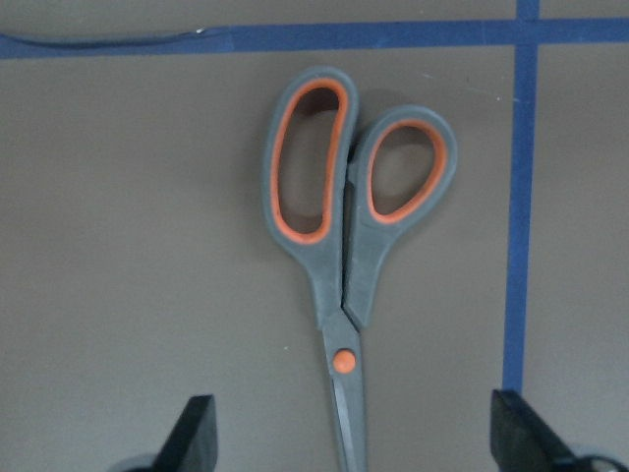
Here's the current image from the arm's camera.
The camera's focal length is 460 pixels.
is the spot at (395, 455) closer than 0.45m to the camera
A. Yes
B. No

A. Yes

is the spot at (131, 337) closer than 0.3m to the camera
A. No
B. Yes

B. Yes

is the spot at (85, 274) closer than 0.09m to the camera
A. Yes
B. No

B. No

